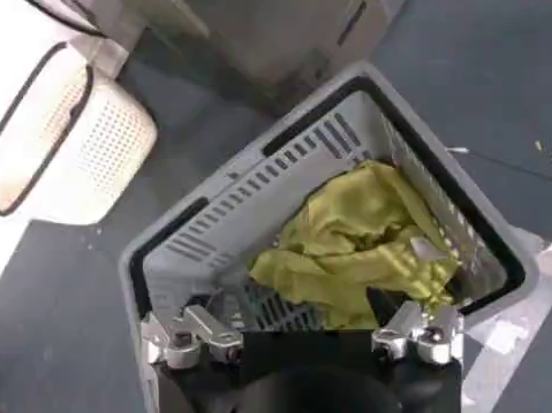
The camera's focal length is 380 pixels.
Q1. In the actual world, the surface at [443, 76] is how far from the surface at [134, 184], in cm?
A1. Roughly 58.0 cm in a straight line.

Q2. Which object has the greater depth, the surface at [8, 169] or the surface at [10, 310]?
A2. My answer is the surface at [10, 310].

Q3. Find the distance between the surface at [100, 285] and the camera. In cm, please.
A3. Approximately 73.6 cm.

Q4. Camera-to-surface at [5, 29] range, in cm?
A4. I'd estimate 72.6 cm.

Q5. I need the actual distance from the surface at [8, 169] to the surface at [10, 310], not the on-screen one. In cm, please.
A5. About 34.7 cm apart.

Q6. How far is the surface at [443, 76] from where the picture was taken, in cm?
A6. Close to 55.3 cm.

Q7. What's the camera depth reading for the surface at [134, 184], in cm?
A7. 75.3 cm or so.

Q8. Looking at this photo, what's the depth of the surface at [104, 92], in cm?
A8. The camera is 62.4 cm from the surface at [104, 92].

